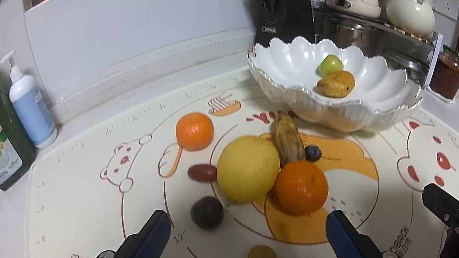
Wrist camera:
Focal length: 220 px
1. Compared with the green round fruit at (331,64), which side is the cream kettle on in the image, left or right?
right
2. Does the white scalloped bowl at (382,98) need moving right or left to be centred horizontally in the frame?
left
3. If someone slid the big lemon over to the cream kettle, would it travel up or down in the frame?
up
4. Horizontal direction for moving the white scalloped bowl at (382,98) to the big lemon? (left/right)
left
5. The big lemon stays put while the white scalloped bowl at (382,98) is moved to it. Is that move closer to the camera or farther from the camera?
closer
